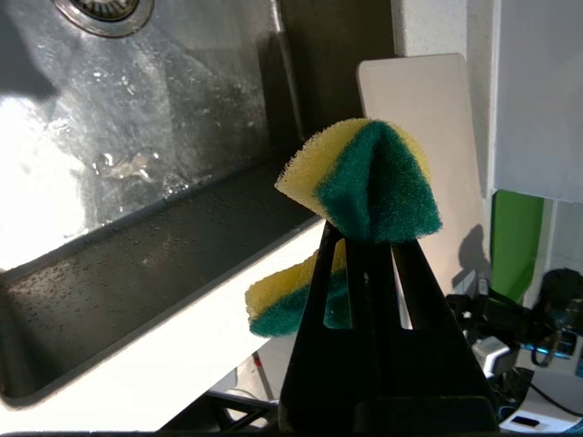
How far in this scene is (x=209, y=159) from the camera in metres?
0.585

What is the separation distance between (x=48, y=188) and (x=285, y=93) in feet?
1.178

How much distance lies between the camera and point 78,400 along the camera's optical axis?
0.323 m

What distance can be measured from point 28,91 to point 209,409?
0.680m

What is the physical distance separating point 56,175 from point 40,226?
60mm

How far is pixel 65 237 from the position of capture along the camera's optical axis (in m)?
0.487

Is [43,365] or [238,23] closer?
[43,365]

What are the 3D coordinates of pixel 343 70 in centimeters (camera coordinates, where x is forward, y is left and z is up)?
(56.8, -7.6, 21.3)

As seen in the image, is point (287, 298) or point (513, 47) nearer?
point (287, 298)

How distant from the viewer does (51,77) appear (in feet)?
1.477

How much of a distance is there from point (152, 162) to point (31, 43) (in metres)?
0.171

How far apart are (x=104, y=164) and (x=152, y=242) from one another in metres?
0.113

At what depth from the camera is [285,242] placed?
441 mm

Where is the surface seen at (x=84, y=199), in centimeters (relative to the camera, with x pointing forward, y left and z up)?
(49.3, 24.3, 2.2)

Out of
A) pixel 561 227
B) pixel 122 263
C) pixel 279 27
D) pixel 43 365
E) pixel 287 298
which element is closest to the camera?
pixel 287 298

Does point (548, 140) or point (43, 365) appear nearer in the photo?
point (43, 365)

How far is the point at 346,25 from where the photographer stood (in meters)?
0.528

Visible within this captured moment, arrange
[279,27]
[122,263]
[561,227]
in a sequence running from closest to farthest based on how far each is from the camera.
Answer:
[122,263] < [279,27] < [561,227]

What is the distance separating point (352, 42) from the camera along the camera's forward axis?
1.752 ft

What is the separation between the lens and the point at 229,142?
1.972 feet

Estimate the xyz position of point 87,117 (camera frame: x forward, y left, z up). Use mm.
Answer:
(480, 232, 116)

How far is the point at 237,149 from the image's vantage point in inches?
24.08

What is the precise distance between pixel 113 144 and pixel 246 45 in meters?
0.236
